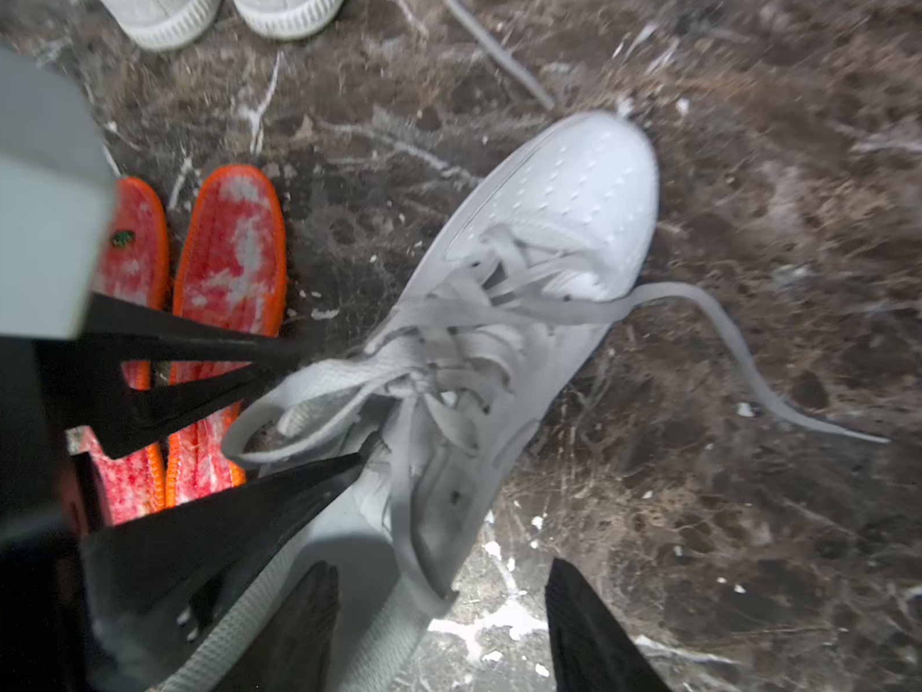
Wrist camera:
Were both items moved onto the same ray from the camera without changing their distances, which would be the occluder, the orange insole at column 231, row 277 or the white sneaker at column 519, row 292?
The white sneaker.
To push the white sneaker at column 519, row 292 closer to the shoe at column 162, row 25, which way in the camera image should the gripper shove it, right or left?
Left.
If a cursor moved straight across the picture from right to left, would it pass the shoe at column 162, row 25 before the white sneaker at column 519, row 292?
No.
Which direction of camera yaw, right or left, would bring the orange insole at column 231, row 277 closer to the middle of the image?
Left.
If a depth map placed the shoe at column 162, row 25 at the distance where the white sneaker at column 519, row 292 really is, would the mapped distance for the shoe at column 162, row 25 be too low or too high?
Too low.
